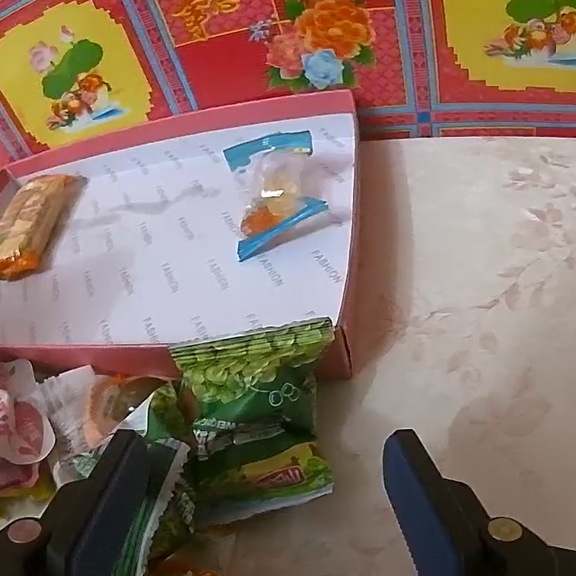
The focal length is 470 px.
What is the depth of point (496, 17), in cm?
19.2
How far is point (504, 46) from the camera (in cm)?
20.4
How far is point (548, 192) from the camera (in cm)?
20.4
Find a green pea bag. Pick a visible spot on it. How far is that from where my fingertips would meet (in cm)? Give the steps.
Where the fingertips would meet: at (271, 444), depth: about 12.9 cm
Green pea bag: at (252, 384), depth: about 14.2 cm
Ahead = object depth - fingertip depth = 14.2 - 12.9 = 1.3 cm
Right of the fingertips: about -0.6 cm
Down from the fingertips: about -1.5 cm
Total distance = sqrt(ahead^2 + right^2 + down^2) = sqrt(1.3^2 + (-0.6)^2 + (-1.5)^2) = 2.1 cm
